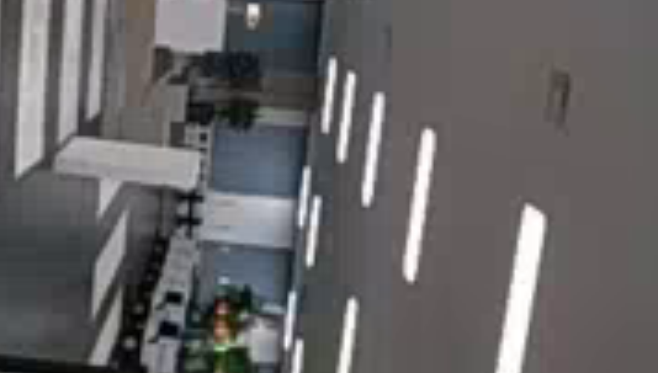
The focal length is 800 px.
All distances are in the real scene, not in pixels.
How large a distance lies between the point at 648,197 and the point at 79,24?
350.9 cm

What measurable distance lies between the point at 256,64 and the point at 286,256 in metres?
3.124

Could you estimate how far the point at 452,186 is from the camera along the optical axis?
19.365 ft

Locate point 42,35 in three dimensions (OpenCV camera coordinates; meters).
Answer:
(-1.562, -0.829, 4.158)

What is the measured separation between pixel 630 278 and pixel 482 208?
1.880 metres

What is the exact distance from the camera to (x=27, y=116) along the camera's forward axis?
13.280 ft

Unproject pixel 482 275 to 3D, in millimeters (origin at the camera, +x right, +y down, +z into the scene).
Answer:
(879, 521, 5101)

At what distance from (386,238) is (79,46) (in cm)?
375.6

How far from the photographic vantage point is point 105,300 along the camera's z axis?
7.681 m

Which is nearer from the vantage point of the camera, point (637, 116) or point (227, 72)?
point (637, 116)

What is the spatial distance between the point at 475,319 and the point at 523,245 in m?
0.877

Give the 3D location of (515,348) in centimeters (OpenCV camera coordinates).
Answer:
(92.3, 82.9, 444.4)

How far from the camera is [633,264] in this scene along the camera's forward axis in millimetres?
3402

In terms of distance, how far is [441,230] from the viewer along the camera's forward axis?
608.1 cm

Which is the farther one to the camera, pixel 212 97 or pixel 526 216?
pixel 212 97

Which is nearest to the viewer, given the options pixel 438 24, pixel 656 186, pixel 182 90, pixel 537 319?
pixel 656 186

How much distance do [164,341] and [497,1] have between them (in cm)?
608.0

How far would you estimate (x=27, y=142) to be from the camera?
13.468 ft

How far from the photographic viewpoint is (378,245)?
820.4cm

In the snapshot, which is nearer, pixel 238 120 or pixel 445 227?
pixel 445 227

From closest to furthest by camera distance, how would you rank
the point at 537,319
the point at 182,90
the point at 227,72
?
1. the point at 537,319
2. the point at 182,90
3. the point at 227,72

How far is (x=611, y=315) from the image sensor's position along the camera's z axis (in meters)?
3.540

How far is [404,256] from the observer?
7.030 metres
